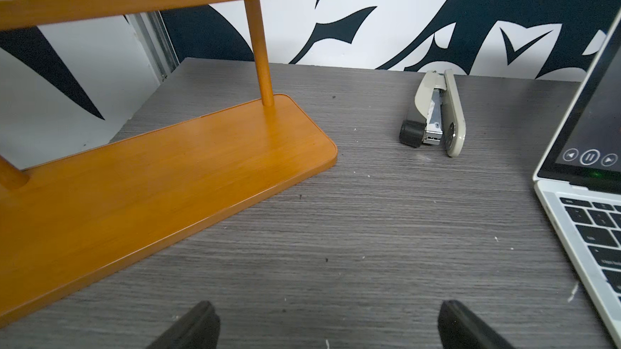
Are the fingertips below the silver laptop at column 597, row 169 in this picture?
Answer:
Yes.
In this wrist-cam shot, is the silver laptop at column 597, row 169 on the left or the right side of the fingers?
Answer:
Right, that's it.
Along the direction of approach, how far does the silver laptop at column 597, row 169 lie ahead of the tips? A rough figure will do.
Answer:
About 0.14 metres.
